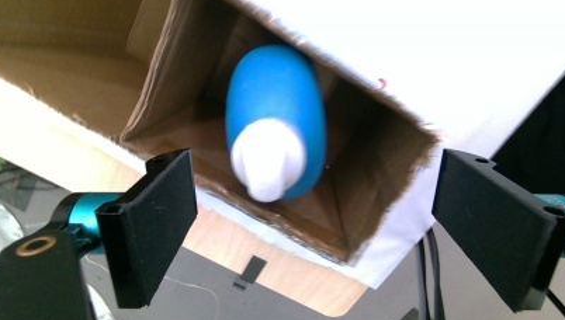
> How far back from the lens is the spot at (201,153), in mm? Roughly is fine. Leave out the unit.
197
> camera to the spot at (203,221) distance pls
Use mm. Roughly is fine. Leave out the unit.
381
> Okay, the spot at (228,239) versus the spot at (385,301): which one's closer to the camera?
spot at (228,239)
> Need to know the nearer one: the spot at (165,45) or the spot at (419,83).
spot at (165,45)
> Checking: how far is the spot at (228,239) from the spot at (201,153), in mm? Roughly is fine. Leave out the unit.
222
